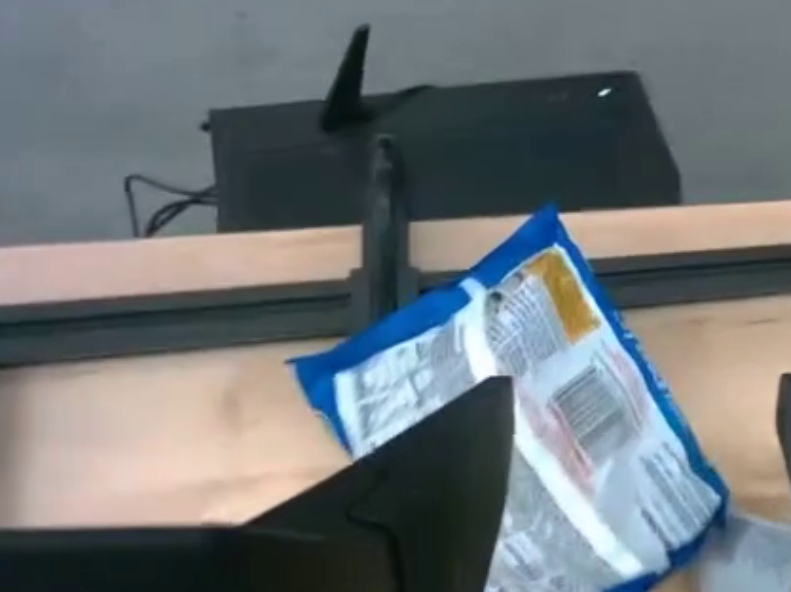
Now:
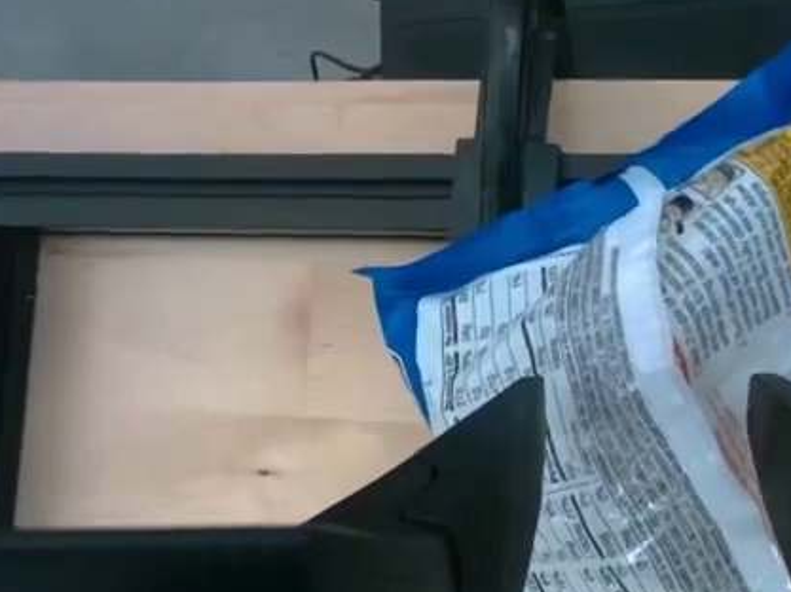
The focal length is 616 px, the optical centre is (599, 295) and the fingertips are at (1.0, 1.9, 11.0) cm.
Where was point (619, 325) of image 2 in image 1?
[469, 368]
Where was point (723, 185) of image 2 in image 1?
[518, 283]
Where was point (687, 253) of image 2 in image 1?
[501, 323]
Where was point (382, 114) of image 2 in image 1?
[289, 255]
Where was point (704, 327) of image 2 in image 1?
[515, 363]
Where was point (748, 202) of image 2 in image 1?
[532, 291]
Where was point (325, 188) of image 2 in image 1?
[253, 310]
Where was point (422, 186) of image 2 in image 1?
[326, 301]
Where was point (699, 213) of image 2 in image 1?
[506, 301]
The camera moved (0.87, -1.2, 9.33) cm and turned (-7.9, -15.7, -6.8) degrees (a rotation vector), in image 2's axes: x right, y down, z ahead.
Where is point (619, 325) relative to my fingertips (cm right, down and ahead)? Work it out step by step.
Same point in image 1: (469, 368)
Lens distortion: small
Without the rotation = (469, 368) rotated by (7.9, 15.7, 6.8) degrees = (637, 276)
Parallax in y = 276 - 325 = -49 px
Pixels from centre = 276 - 295 = -19 px
Depth = (focal length * move down - pixels from centre * move ahead) / parallax = (616 * (-1.2) - (-19) * 9.33) / (-49) = (-739.2 - (-177.27)) / (-49) = -561.93 / (-49) = 11.5 cm
Right of the camera = (x - centre x) * depth / focal length = (619 - 599) * 11.5 / 616 = 0.4 cm
Down from the camera = (y - centre y) * depth / focal length = (325 - 295) * 11.5 / 616 = 0.6 cm
From the fingertips = (right, down, depth) - fingertips = (0.4, 0.6, 11.5) - (1.0, 1.9, 11.0) = (-0.6, -1.3, 0.5) cm
If I closed now, would that point be between the fingertips? maybe
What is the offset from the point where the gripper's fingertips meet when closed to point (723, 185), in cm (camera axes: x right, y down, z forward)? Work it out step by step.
Same point in image 1: (518, 283)
Lens distortion: small
Without the rotation = (518, 283) rotated by (7.9, 15.7, 6.8) degrees = (695, 197)
Parallax in x = 695 - 723 = -28 px
Pixels from centre = 695 - 599 = 96 px
Depth = (focal length * move right - pixels from centre * move ahead) / parallax = (616 * 0.87 - 96 * 9.33) / (-28) = (535.92 - 895.68) / (-28) = -359.76 / (-28) = 12.8 cm
Right of the camera = (x - centre x) * depth / focal length = (723 - 599) * 12.8 / 616 = 2.6 cm
Down from the camera = (y - centre y) * depth / focal length = (185 - 295) * 12.8 / 616 = -2.3 cm
From the fingertips = (right, down, depth) - fingertips = (2.6, -2.3, 12.8) - (1.0, 1.9, 11.0) = (1.6, -4.2, 1.8) cm
If I closed now, would that point be between the fingertips? no
